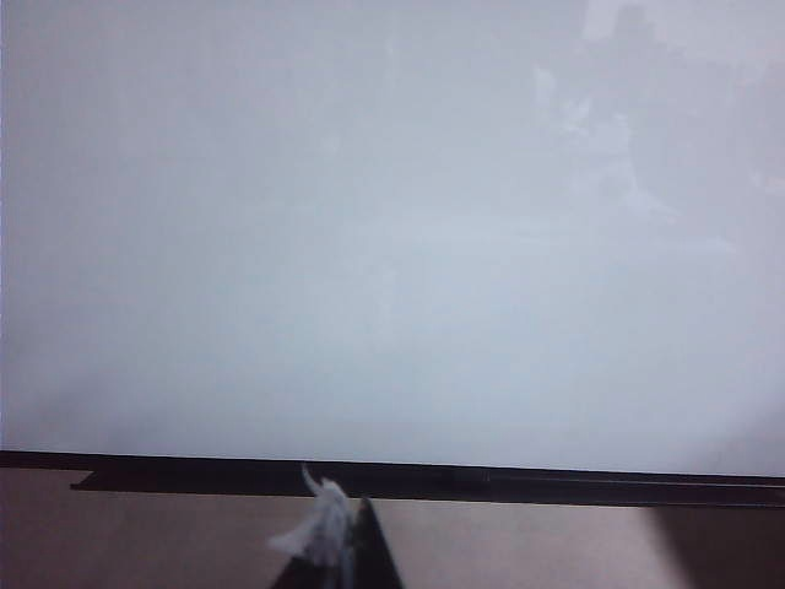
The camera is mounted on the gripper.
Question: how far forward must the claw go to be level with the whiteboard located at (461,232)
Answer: Still 30.1 centimetres.

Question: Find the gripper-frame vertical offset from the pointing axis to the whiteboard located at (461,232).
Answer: It's 7.1 centimetres down in the gripper's frame.

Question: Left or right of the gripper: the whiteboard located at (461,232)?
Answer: Right.

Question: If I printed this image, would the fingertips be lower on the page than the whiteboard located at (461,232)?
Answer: Yes.

